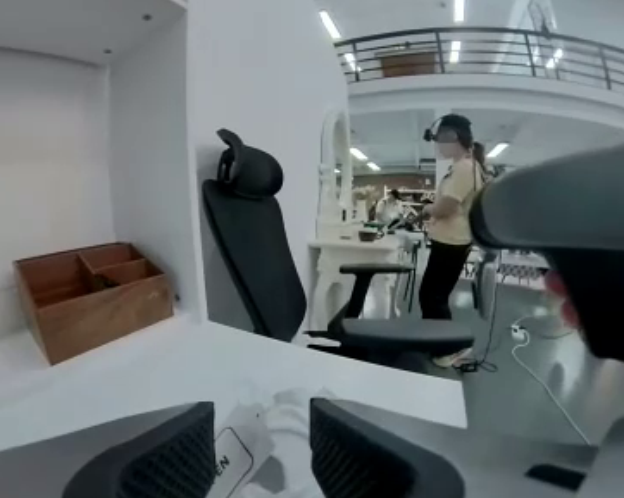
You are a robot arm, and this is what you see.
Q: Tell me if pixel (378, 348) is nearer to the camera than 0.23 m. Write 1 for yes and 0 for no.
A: 0
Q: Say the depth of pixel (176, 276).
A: 0.381 m
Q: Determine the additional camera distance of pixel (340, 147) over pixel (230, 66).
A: 1.193 m
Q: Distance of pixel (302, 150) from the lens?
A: 1.283 m
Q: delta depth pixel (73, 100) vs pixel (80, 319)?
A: 0.104 m
